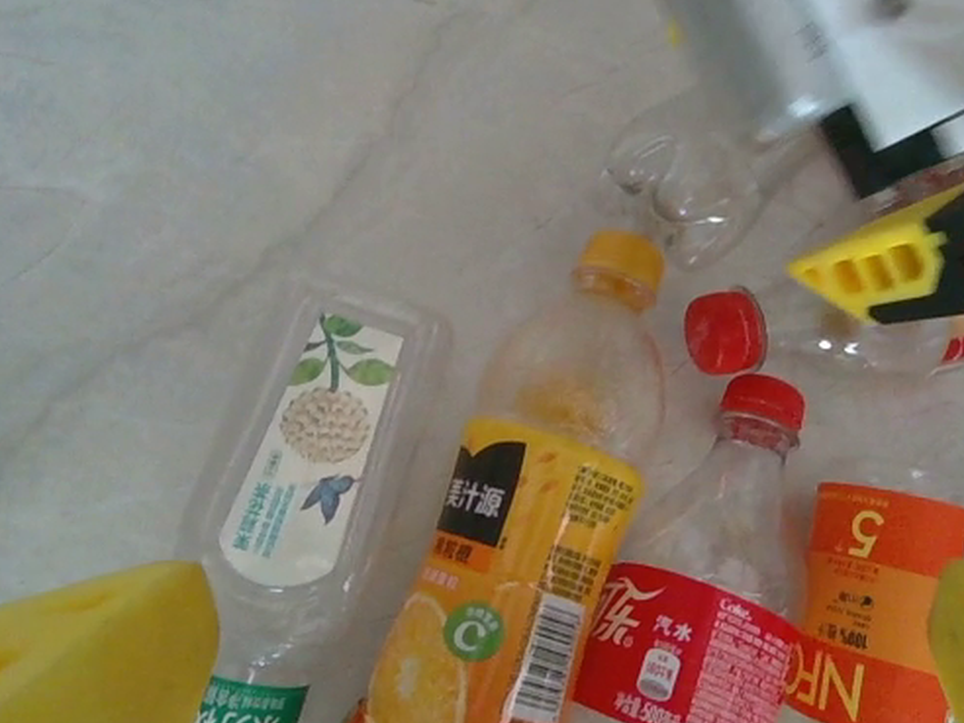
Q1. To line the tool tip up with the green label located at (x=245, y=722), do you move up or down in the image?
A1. Down

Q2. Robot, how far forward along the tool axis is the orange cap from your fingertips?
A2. ~7.3 inches

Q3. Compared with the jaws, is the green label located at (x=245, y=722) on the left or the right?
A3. Left

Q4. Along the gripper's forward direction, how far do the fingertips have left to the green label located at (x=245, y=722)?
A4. ~2.6 inches

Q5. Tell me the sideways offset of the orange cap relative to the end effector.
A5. 0.8 inches right

